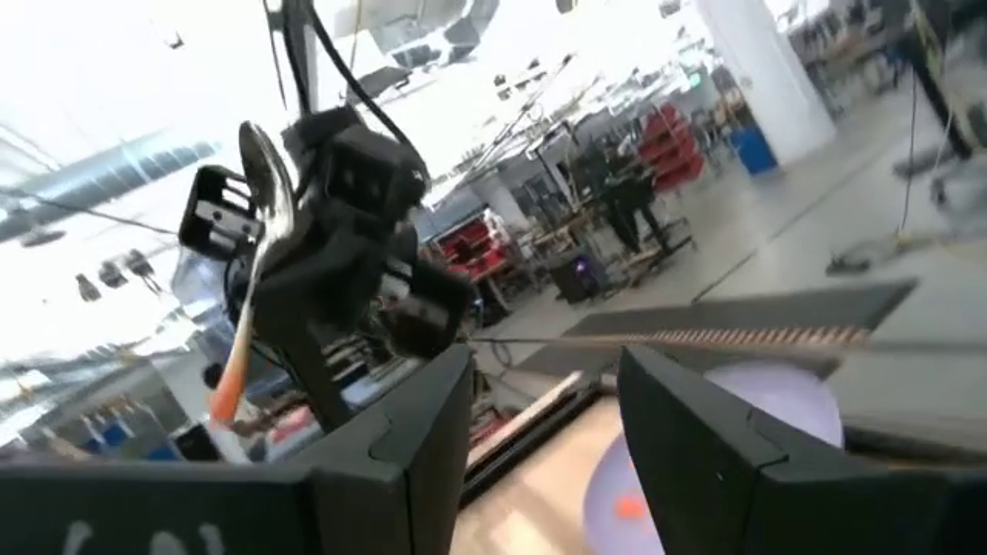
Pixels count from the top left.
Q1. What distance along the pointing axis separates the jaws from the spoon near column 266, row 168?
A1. 21.6 centimeters

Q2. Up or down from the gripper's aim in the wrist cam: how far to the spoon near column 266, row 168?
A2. Up: 1.4 centimeters

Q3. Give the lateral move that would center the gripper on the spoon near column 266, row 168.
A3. Left: 15.5 centimeters

